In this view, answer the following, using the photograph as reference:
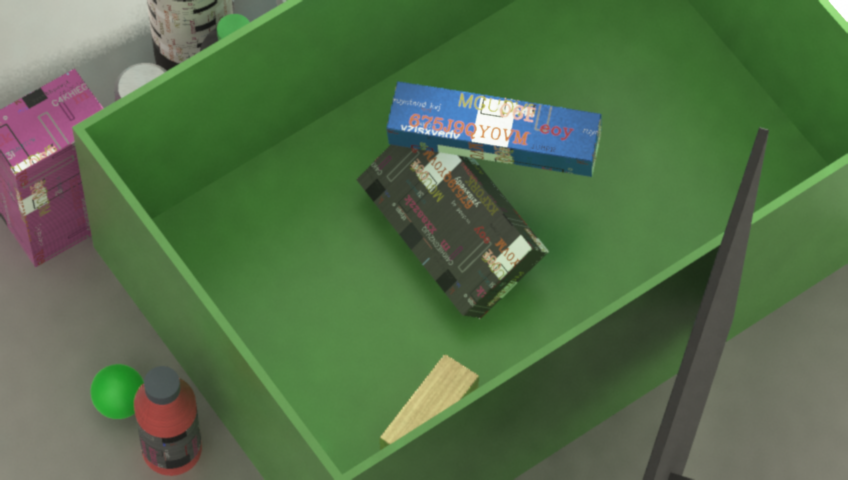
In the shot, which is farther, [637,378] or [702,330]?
[637,378]

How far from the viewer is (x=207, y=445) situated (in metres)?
2.98

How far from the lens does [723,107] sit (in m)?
3.13

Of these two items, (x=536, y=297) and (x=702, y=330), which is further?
(x=536, y=297)

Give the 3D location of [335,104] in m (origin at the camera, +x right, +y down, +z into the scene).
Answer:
(-0.081, -0.124, 3.123)

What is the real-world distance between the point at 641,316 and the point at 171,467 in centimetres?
43.4

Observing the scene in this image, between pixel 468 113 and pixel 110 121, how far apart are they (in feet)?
1.06

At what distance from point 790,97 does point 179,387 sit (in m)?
0.64

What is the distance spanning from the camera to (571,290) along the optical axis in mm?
3045

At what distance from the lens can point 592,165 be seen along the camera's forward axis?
9.799 ft

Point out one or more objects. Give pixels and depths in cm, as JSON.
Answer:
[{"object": "ball", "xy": [115, 390], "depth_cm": 295.1}, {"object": "box", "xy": [45, 167], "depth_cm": 292.3}]

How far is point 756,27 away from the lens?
3079 millimetres

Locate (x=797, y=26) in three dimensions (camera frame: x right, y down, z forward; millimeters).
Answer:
(328, -188, 2999)

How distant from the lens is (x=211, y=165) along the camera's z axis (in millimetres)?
3067

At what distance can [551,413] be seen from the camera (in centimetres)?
289.2

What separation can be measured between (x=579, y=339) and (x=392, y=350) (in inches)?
10.72

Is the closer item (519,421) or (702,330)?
(702,330)

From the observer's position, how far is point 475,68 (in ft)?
10.34
